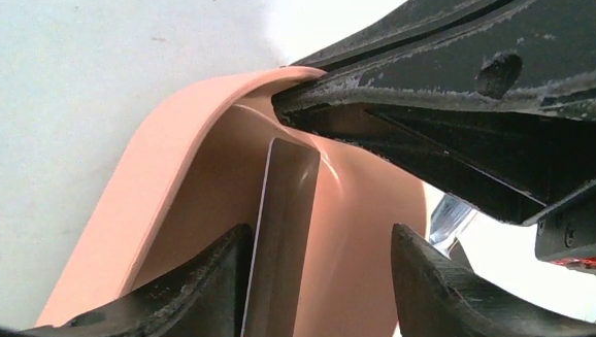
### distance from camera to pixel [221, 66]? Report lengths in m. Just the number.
0.145

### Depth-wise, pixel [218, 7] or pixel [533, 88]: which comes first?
pixel [533, 88]

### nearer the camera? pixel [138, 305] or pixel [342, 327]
pixel [138, 305]

